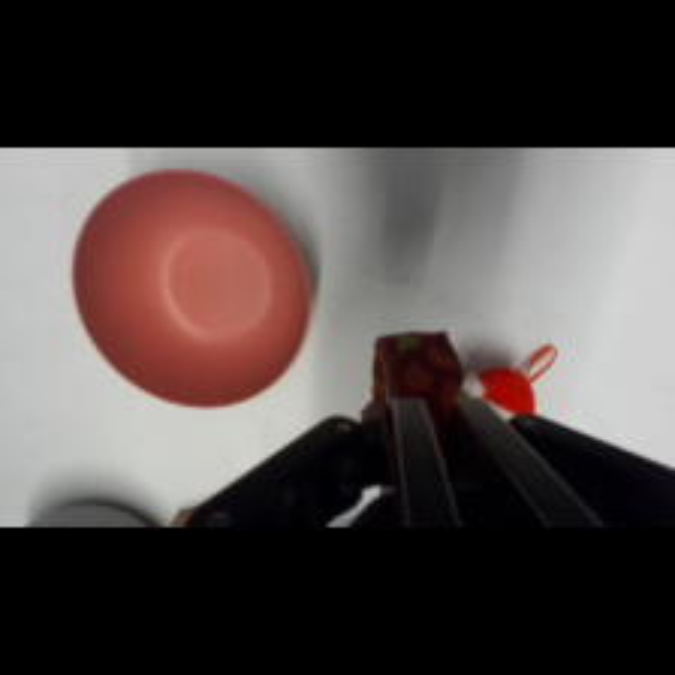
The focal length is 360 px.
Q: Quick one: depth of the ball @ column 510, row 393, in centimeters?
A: 28.7 cm
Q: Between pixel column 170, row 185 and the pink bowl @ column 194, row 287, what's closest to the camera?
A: pixel column 170, row 185
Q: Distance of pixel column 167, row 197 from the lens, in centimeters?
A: 27.0 cm
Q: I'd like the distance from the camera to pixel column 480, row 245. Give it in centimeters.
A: 30.3 cm
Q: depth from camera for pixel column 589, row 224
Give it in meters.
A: 0.296 m
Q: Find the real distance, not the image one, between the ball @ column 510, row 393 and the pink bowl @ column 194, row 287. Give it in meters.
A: 0.277 m
